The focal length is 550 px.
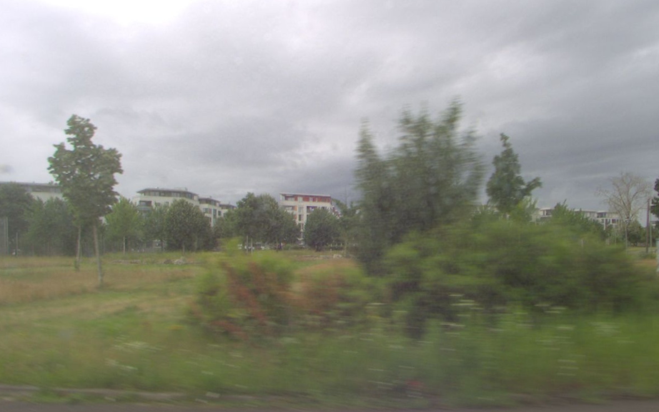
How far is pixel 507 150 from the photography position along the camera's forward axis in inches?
1108

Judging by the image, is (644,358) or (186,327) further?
(186,327)

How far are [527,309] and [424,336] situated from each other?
5.20 ft

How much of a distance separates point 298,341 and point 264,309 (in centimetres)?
60

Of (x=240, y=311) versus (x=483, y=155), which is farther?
(x=483, y=155)

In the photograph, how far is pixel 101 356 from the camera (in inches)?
250

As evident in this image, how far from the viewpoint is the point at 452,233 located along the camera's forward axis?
8.60 meters

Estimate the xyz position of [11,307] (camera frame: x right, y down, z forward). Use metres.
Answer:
(-7.16, 2.21, 12.33)

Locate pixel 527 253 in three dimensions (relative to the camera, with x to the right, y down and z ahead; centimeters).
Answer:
(303, 70, 824)

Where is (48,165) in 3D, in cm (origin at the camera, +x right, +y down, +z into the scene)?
(-994, -133, 1973)

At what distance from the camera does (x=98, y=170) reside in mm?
19237

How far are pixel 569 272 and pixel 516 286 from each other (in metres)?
1.16

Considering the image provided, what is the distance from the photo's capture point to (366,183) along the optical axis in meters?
10.8

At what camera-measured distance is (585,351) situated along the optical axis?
6458 mm

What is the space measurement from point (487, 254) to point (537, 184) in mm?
21656

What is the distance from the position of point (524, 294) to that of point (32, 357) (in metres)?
6.72

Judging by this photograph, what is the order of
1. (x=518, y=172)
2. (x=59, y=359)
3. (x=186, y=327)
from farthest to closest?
(x=518, y=172)
(x=186, y=327)
(x=59, y=359)

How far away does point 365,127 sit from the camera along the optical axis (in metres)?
9.82

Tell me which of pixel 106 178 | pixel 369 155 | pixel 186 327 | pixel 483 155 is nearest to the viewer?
pixel 186 327

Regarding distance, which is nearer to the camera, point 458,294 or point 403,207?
point 458,294

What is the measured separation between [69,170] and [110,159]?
1547mm

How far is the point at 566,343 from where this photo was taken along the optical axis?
247 inches

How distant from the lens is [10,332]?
848 centimetres
